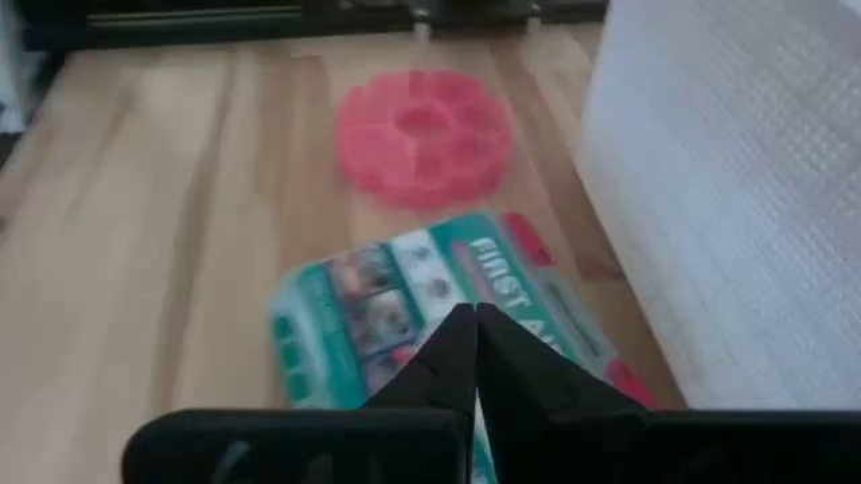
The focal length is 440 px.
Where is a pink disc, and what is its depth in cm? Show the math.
Position in the image: (423, 121)
Edge pixels: (338, 139), (511, 139)
Span in the image = 511 - 338 = 173 px
True span ~ 13.3 cm
Distance = focal length * true span / span in the image = 440 * 13.3 / 173 = 33.8 cm
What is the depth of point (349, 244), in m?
0.277
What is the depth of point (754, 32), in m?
0.162
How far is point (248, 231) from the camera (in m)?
0.279
